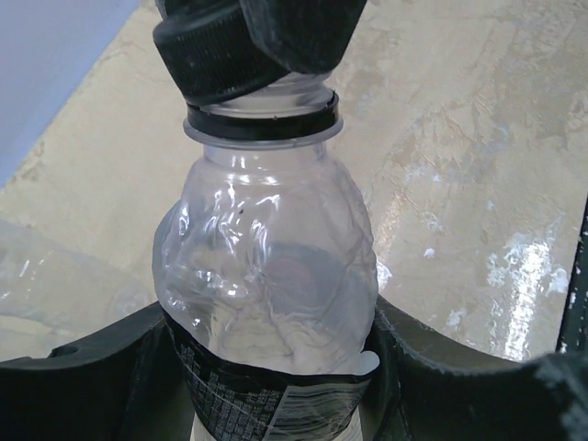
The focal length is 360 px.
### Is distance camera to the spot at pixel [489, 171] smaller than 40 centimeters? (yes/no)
Yes

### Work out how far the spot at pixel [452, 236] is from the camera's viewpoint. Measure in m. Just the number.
0.320

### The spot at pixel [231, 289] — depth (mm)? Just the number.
71

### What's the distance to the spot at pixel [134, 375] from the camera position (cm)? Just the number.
7.3

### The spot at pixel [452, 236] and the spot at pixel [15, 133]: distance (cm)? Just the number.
64.0

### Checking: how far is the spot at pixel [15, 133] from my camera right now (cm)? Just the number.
54.9

